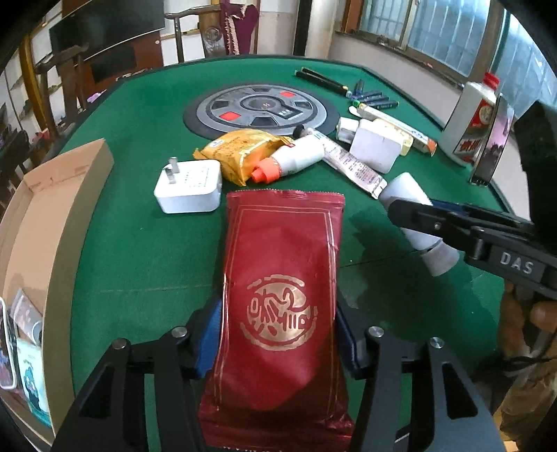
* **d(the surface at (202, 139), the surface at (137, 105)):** 24cm
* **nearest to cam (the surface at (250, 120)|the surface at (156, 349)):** The surface at (156, 349)
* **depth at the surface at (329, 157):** 20cm
